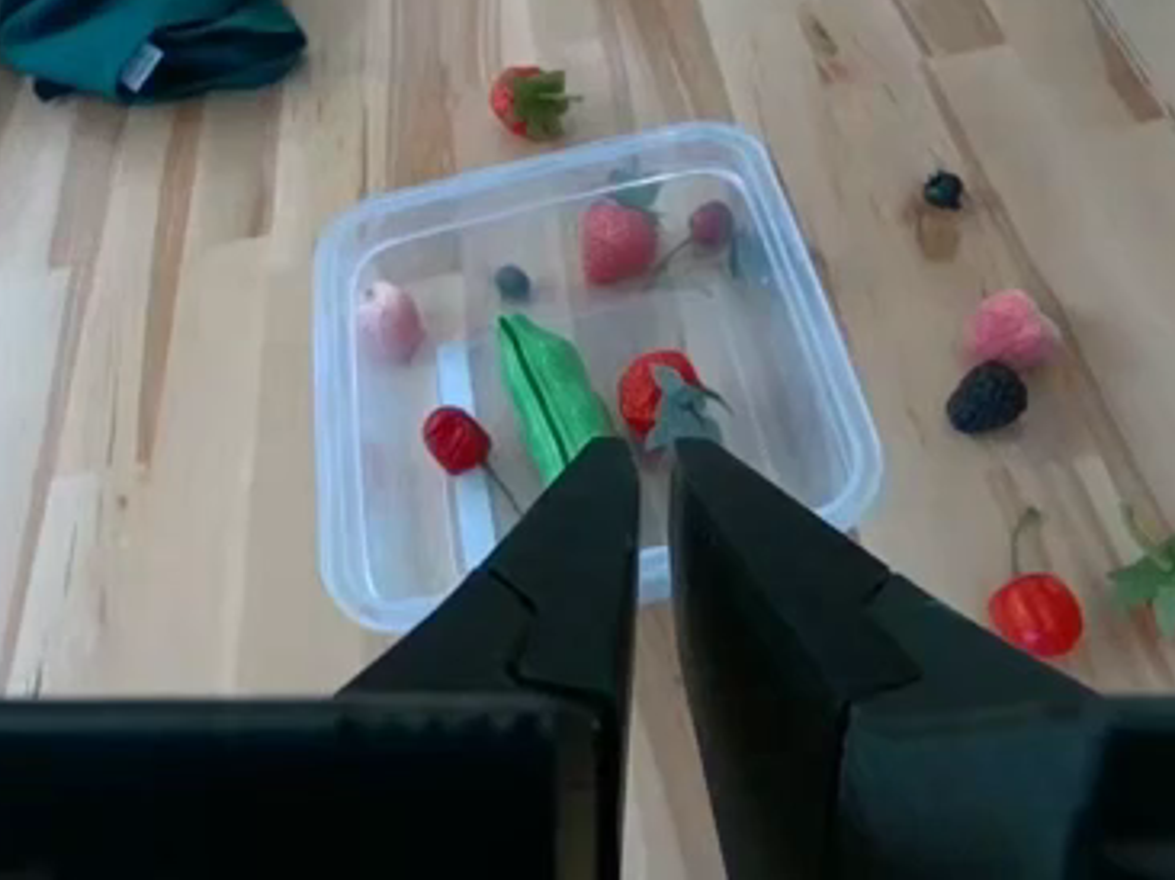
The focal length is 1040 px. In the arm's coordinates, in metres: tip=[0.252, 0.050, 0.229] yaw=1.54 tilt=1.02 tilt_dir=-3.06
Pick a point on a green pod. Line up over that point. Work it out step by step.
Green pod: at (557, 393)
Where the gripper would land: below the picture
Offset right in the picture ≈ -0.059 m
Offset up in the picture ≈ 0.165 m
Picture right, in the arm's axes = (cos(yaw), sin(yaw)) = (cos(1.54), sin(1.54)) = (0.031, 1.000)
Picture up, in the arm's axes = (-sin(yaw), cos(yaw)) = (-1.000, 0.031)
Move = offset right × picture right + offset up × picture up = -0.059 × (0.031, 1.000) + 0.165 × (-1.000, 0.031) = (-0.167, -0.054) m
Goal = tip + move = (0.252, 0.050) + (-0.167, -0.054) = (0.085, -0.004) m
Distance to move = √((-0.167)² + (-0.054)²) = 0.176 m
Lined up to begin with (within 0.02 m)? 0.176 ≥ 0.02, so no
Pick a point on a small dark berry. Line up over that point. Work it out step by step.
Small dark berry: at (942, 191)
Where the gripper would land: below the picture
Offset right in the picture ≈ 0.103 m
Offset up in the picture ≈ 0.258 m
Picture right, in the arm's axes = (cos(yaw), sin(yaw)) = (cos(1.54), sin(1.54)) = (0.031, 1.000)
Picture up, in the arm's axes = (-sin(yaw), cos(yaw)) = (-1.000, 0.031)
Move = offset right × picture right + offset up × picture up = 0.103 × (0.031, 1.000) + 0.258 × (-1.000, 0.031) = (-0.255, 0.111) m
Goal = tip + move = (0.252, 0.050) + (-0.255, 0.111) = (-0.003, 0.161) m
Distance to move = √((-0.255)² + 0.111²) = 0.278 m
Lined up to begin with (within 0.02 m)? 0.278 ≥ 0.02, so no
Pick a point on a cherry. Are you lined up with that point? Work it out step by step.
Cherry: at (457, 435)
Where the gripper would land: below the picture
Offset right in the picture ≈ -0.098 m
Offset up in the picture ≈ 0.153 m
Picture right, in the arm's axes = (cos(yaw), sin(yaw)) = (cos(1.54), sin(1.54)) = (0.031, 1.000)
Picture up, in the arm's axes = (-sin(yaw), cos(yaw)) = (-1.000, 0.031)
Move = offset right × picture right + offset up × picture up = -0.098 × (0.031, 1.000) + 0.153 × (-1.000, 0.031) = (-0.156, -0.093) m
Goal = tip + move = (0.252, 0.050) + (-0.156, -0.093) = (0.096, -0.043) m
Distance to move = √((-0.156)² + (-0.093)²) = 0.182 m
Lined up (within 0.02 m)? 0.182 ≥ 0.02, so no
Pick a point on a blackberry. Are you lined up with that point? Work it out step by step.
Blackberry: at (983, 396)
Where the gripper would land: below the picture
Offset right in the picture ≈ 0.094 m
Offset up in the picture ≈ 0.150 m
Picture right, in the arm's axes = (cos(yaw), sin(yaw)) = (cos(1.54), sin(1.54)) = (0.031, 1.000)
Picture up, in the arm's axes = (-sin(yaw), cos(yaw)) = (-1.000, 0.031)
Move = offset right × picture right + offset up × picture up = 0.094 × (0.031, 1.000) + 0.150 × (-1.000, 0.031) = (-0.147, 0.099) m
Goal = tip + move = (0.252, 0.050) + (-0.147, 0.099) = (0.105, 0.149) m
Distance to move = √((-0.147)² + 0.099²) = 0.177 m
Lined up (within 0.02 m)? 0.177 ≥ 0.02, so no
